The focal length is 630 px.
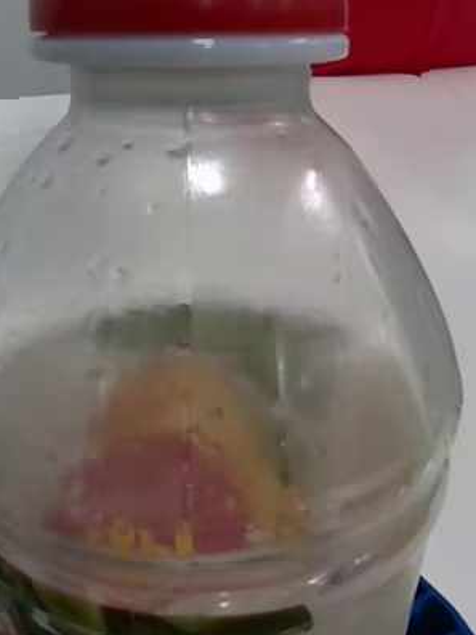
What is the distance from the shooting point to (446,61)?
0.91 meters

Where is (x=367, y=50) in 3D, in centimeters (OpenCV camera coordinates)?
(17.0, -35.1, 86.9)

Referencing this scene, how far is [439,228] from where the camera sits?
0.48 meters

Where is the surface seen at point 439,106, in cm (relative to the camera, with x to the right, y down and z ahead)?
(23.0, -24.0, 75.4)

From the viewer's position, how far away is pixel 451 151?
0.63 meters

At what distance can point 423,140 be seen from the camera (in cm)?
65.7

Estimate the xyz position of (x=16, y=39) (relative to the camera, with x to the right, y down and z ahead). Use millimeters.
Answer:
(-447, -561, 1276)

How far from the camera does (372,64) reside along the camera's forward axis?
0.88m

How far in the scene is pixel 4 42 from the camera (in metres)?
1.28

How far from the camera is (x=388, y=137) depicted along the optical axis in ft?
2.19

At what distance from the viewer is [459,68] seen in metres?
0.91

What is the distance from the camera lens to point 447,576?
223 mm
